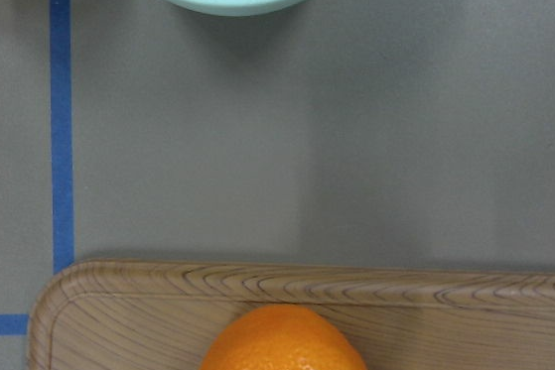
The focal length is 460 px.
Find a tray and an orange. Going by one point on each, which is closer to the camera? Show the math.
Tray: pixel (122, 331), depth ≈ 20.6 cm
Orange: pixel (281, 356), depth ≈ 16.2 cm
Depths: 16.2 < 20.6
Answer: orange
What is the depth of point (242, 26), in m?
0.222
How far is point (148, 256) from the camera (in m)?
0.220
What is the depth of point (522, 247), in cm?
22.0
